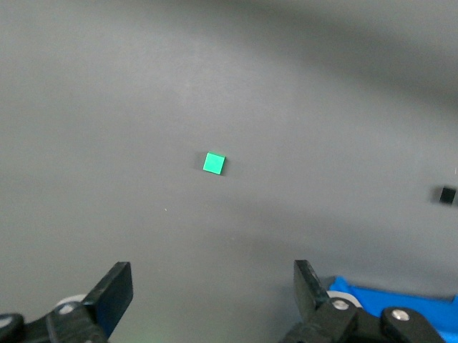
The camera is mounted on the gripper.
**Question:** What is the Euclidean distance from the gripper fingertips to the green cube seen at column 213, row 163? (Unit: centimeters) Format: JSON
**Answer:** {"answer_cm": 41.6}

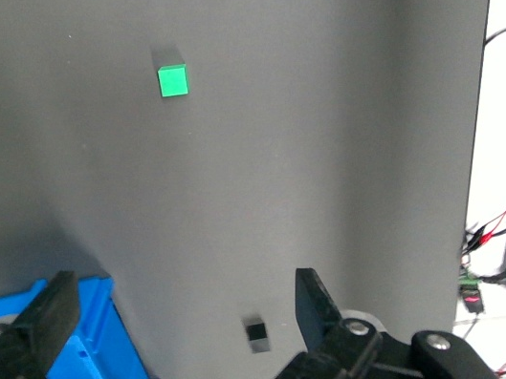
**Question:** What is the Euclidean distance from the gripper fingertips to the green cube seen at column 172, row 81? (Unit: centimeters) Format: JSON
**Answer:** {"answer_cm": 37.6}

